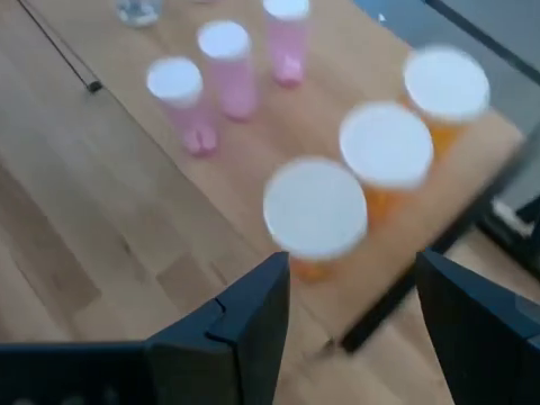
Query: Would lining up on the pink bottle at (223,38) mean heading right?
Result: no
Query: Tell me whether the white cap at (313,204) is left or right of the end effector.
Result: My answer: left.
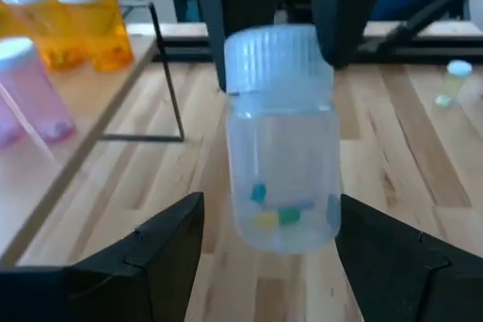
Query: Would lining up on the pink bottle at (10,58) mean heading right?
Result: no
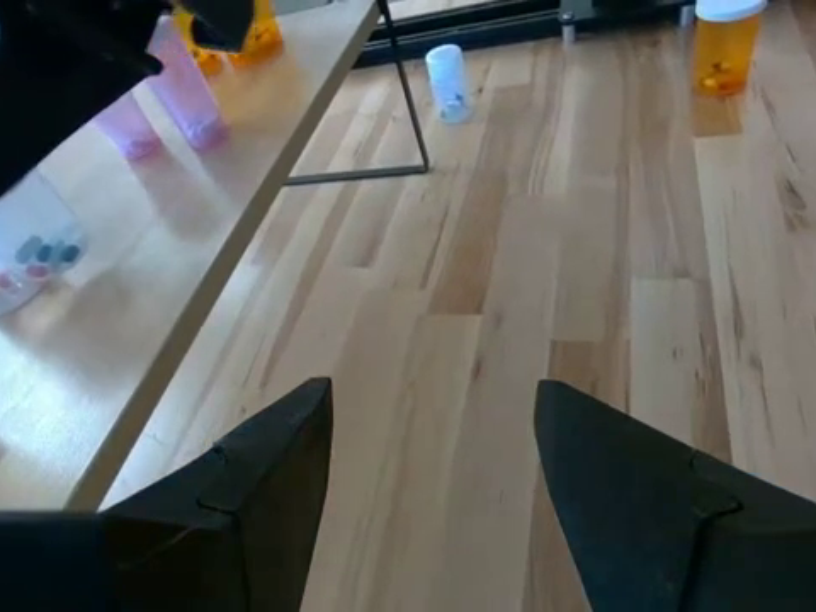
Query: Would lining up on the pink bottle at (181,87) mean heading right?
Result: no
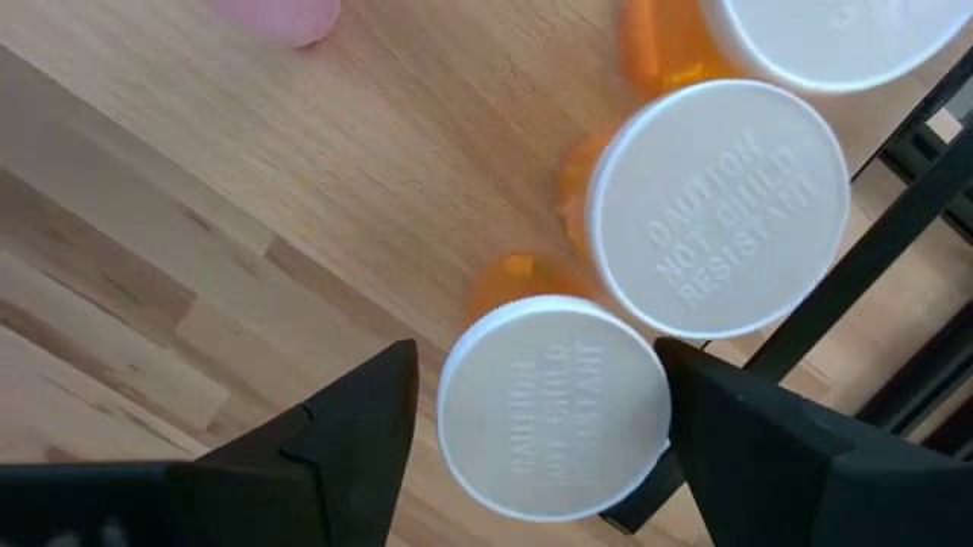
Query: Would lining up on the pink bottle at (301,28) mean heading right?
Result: no
